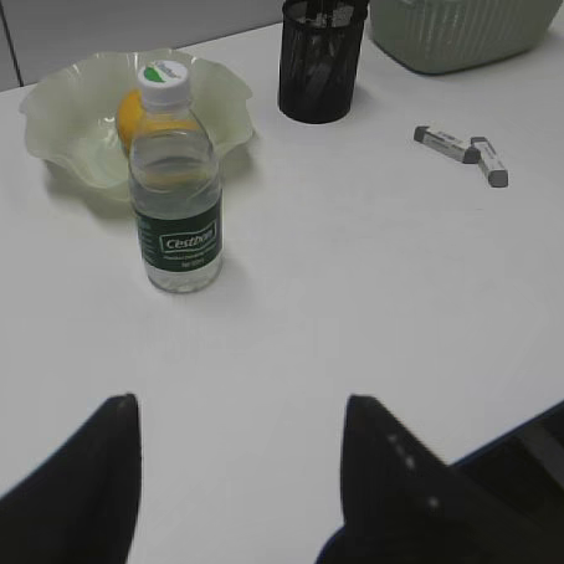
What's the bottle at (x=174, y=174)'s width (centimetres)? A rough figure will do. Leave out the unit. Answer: 6
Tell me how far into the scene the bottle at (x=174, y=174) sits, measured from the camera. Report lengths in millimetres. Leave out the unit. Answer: 391
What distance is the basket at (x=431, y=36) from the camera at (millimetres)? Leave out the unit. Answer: 653
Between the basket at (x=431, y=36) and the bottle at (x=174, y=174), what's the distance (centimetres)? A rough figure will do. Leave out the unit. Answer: 41
